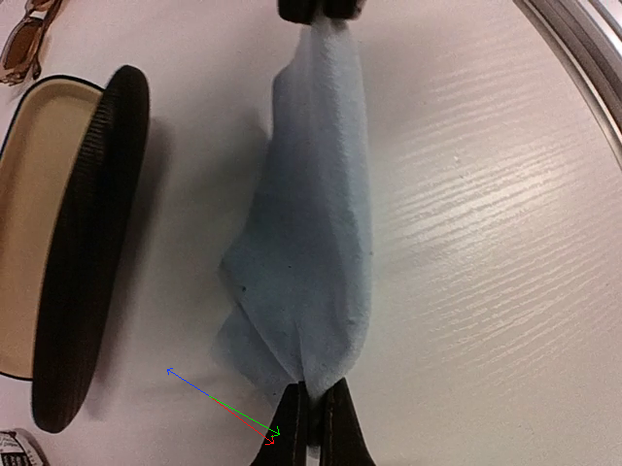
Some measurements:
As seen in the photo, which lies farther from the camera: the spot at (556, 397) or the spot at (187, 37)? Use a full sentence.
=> Out of the spot at (556, 397) and the spot at (187, 37), the one further from the camera is the spot at (187, 37).
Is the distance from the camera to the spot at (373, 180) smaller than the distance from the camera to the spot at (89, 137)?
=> No.
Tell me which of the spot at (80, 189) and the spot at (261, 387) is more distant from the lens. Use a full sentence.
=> Of the spot at (80, 189) and the spot at (261, 387), the more remote from the camera is the spot at (261, 387).
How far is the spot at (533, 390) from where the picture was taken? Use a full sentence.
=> The z-distance from the camera to the spot at (533, 390) is 96 millimetres.
